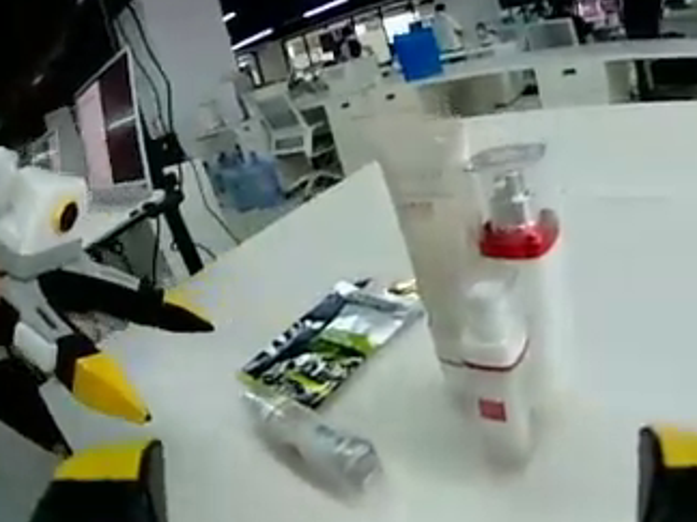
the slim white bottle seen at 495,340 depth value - 200 millimeters
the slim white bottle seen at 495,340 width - 32 millimeters
